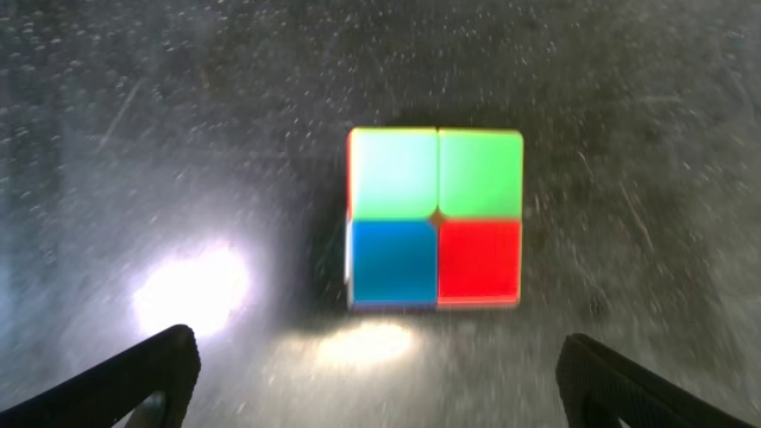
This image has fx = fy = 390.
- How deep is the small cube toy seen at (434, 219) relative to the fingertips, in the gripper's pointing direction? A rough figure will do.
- ~24 mm
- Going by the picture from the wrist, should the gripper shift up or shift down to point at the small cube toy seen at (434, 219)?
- up
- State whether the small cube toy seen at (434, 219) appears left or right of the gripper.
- right
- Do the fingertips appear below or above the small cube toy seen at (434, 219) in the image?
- below
